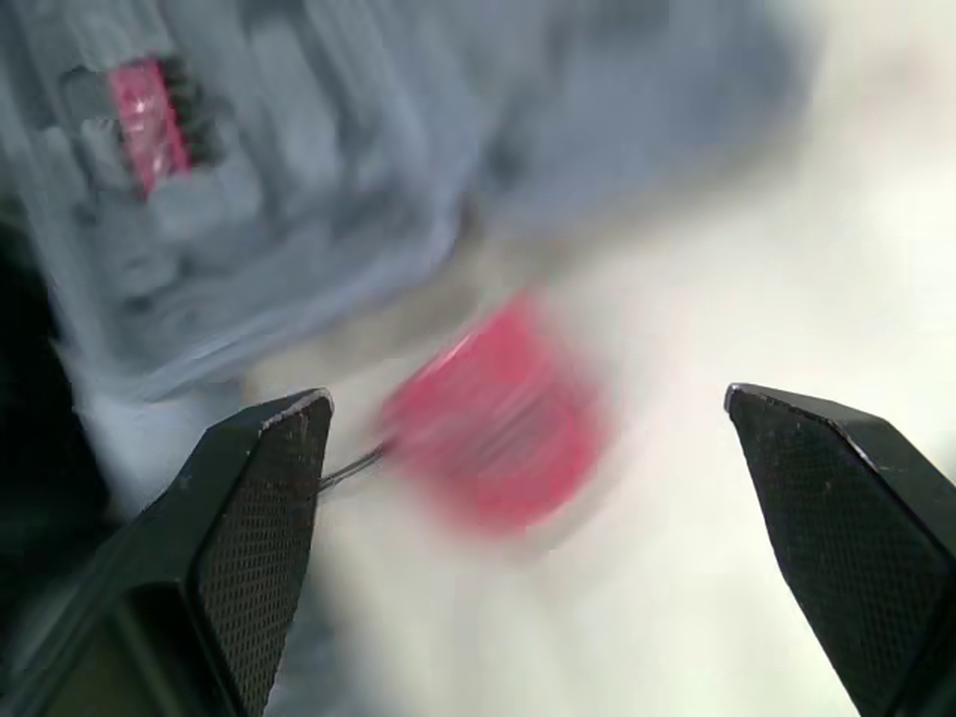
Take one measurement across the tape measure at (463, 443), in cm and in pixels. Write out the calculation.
Actual size ≈ 5.6 cm
Edge pixels: (411, 377), (526, 524)
Size in the image = √((526 - 411)² + (524 - 377)²) = 187 px
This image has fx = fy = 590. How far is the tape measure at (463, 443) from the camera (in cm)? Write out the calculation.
Depth = focal length · actual size / size in the image = 590 · 5.6 / 187 = 17.7 cm
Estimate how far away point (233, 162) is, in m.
0.194
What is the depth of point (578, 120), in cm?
19.3
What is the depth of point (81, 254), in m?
0.185
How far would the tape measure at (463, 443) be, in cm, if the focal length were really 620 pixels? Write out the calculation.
Depth = focal length · actual size / size in the image = 620 · 5.6 / 187 = 18.6 cm
